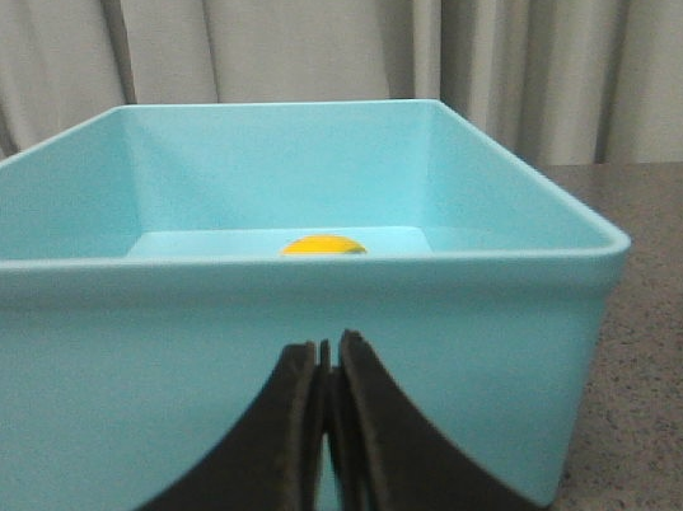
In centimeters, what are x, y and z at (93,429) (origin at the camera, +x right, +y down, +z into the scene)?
(-7.7, 5.4, 19.4)

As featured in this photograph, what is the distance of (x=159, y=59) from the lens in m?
0.602

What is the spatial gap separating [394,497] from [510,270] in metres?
0.115

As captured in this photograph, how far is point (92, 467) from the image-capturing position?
0.201m

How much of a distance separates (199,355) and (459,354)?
0.253ft

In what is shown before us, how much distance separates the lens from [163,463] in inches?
7.91

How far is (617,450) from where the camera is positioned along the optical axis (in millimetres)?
250

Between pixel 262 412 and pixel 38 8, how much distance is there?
0.614m

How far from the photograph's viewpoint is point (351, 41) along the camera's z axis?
0.621 m

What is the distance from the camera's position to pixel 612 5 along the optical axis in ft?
2.118

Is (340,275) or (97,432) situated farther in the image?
(97,432)

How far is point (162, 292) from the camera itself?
0.568ft

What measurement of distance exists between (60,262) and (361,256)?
82mm

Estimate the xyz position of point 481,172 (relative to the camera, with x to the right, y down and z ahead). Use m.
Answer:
(0.072, -0.043, 0.324)

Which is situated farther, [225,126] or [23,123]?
[23,123]

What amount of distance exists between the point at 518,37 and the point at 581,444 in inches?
20.73

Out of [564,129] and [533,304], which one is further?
[564,129]

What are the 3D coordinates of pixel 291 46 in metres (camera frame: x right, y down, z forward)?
(-0.050, -0.212, 0.627)

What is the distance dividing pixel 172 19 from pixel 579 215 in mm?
498

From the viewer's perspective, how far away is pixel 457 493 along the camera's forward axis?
0.069 metres

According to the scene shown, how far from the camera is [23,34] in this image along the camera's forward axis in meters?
0.599

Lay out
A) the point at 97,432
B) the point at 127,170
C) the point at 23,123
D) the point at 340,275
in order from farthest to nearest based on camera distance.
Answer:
the point at 23,123
the point at 127,170
the point at 97,432
the point at 340,275

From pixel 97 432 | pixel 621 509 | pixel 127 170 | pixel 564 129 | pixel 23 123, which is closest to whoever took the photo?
pixel 97 432
